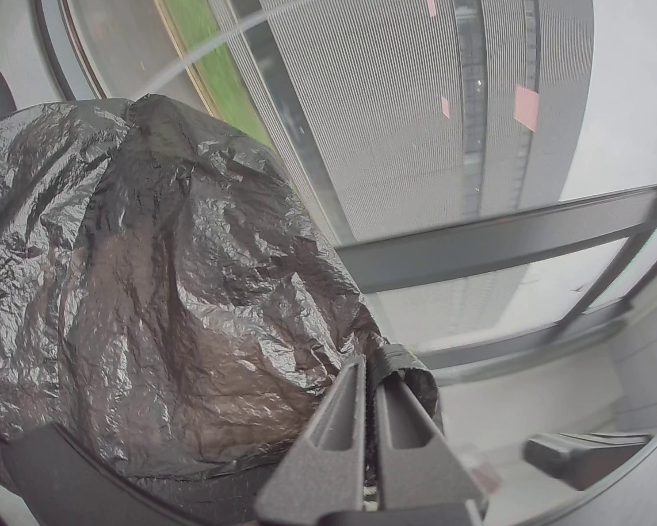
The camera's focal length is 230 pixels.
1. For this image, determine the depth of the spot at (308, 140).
Around 490 mm.
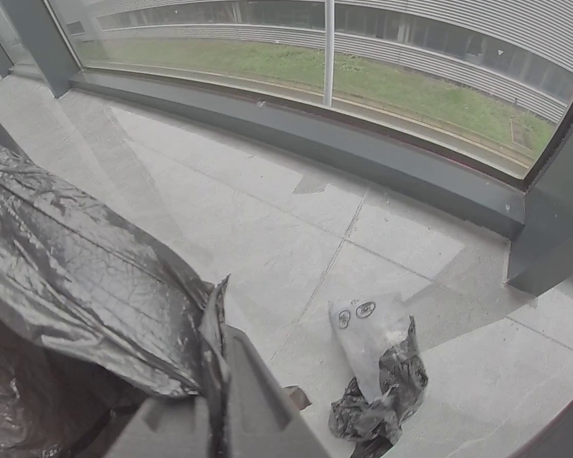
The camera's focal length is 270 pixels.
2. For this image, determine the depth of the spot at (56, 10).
Around 502 mm.
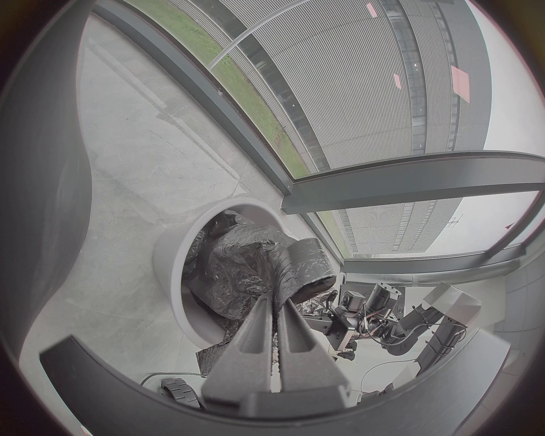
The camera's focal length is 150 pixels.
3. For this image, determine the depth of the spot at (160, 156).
Around 277 mm.
